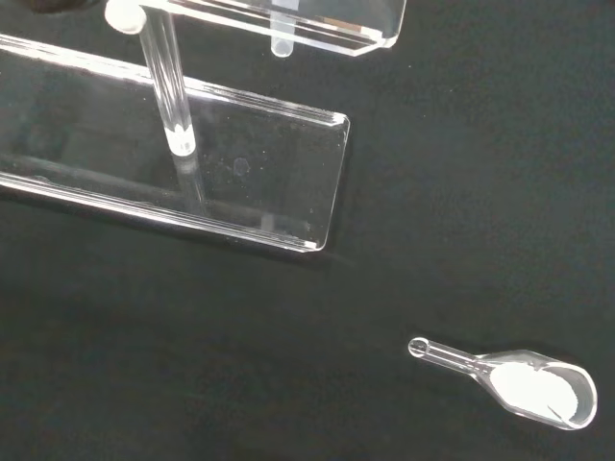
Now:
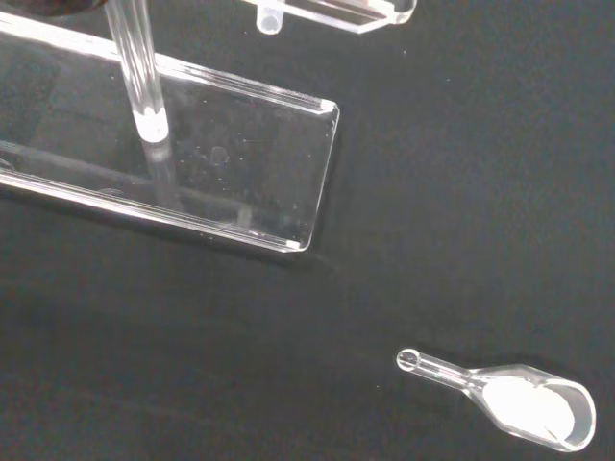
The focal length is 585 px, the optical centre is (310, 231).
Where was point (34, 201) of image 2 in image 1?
[78, 211]
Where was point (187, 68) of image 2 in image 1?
[211, 89]
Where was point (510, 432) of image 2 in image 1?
[516, 413]
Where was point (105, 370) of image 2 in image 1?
[144, 360]
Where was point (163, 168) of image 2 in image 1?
[192, 179]
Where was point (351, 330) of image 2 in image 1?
[365, 322]
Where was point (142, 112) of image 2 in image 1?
[173, 129]
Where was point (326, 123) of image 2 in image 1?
[338, 134]
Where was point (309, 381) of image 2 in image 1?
[328, 368]
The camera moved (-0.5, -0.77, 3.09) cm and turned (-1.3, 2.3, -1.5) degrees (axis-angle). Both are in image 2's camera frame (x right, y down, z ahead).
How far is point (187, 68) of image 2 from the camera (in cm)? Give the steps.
Same point in image 1: (211, 89)
Lens distortion: small
Without the rotation = (211, 89) rotated by (1.3, -2.3, 1.5) degrees = (190, 71)
Disparity in x = 190 − 187 = 3 px, too small to triangulate
Estimated depth ≈ 35.3 cm
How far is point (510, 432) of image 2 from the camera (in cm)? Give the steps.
Same point in image 1: (516, 413)
Lens distortion: small
Without the rotation = (516, 413) rotated by (1.3, -2.3, 1.5) degrees = (484, 401)
Disparity in y = 401 − 432 = -31 px
Pixels from centre = 401 − 231 = 170 px
Depth = (focal length × move down − pixels from centre × move ahead) ÷ disparity = (585 × (-0.77) − 170 × 3.09) ÷ (-31) = (-450.45 − 525.3) ÷ (-31) = -975.75 ÷ (-31) = 31.5 cm
